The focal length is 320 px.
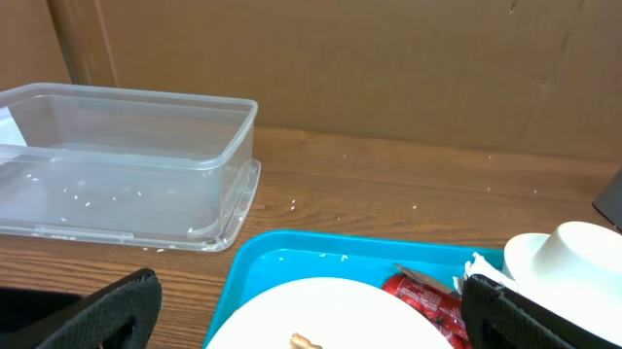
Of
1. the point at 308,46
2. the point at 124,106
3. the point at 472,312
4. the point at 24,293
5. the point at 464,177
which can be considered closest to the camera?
the point at 472,312

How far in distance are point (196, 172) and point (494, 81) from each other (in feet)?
1.688

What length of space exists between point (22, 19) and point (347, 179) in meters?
0.605

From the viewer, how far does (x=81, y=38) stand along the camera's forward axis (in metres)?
0.591

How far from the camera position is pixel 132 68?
23.94 inches

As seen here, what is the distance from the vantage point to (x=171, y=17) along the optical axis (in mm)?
553

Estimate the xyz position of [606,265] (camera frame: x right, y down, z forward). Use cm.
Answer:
(21.4, 6.6, 22.5)

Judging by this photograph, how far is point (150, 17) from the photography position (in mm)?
557

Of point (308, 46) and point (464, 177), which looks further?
point (308, 46)

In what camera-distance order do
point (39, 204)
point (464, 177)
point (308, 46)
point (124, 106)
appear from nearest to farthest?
point (39, 204) → point (124, 106) → point (464, 177) → point (308, 46)

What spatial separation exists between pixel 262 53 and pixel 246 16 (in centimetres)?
6.5

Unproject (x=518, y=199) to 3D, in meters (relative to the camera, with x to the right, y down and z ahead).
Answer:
(0.302, 0.037, 0.456)

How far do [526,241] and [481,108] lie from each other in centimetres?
33.7

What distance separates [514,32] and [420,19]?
0.150m

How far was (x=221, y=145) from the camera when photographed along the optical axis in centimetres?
45.4

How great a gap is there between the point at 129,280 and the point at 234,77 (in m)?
0.561

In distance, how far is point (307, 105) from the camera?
0.602 metres

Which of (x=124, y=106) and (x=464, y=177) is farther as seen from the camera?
(x=464, y=177)

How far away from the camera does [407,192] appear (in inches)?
17.92

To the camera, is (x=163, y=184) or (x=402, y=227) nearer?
(x=163, y=184)

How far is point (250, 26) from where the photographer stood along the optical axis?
0.544 m

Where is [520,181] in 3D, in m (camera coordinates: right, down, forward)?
(0.338, 0.011, 0.504)

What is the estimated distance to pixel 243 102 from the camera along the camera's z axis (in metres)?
0.417
